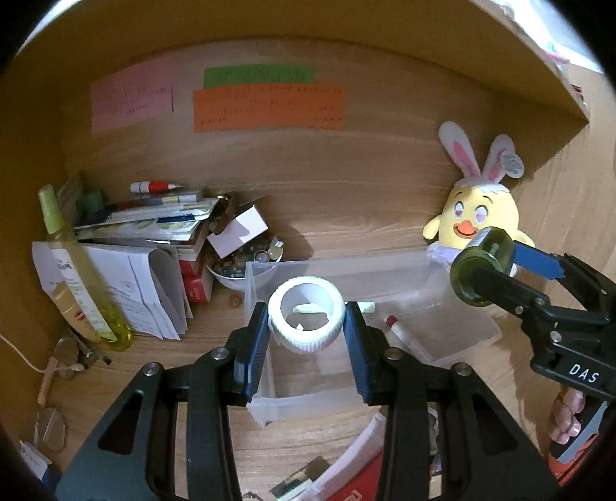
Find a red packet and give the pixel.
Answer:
[358, 486]

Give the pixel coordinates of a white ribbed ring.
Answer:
(306,323)

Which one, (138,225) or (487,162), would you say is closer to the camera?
(138,225)

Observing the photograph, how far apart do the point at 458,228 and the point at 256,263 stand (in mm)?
311

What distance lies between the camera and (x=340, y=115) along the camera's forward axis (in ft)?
0.959

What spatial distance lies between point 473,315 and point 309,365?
0.208 m

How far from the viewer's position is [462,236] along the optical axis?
31.7cm

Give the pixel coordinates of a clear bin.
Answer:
[454, 339]

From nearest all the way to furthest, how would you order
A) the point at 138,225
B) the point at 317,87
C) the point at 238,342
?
1. the point at 238,342
2. the point at 138,225
3. the point at 317,87

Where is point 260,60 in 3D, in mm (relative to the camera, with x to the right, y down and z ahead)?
(-61, -243, 229)

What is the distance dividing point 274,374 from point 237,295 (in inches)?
5.24

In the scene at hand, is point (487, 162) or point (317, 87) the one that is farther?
point (487, 162)

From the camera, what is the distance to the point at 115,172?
10.19 inches

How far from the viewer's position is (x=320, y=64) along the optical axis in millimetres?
245

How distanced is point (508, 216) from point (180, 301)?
484mm

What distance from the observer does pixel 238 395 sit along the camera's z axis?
6.5 cm

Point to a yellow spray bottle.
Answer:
[77, 278]

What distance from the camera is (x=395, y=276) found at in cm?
31.6

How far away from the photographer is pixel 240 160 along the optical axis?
11.97 inches

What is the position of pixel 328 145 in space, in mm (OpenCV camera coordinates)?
(29, -148, 315)

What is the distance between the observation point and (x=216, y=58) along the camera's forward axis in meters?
0.214

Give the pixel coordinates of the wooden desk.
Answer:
(251, 452)
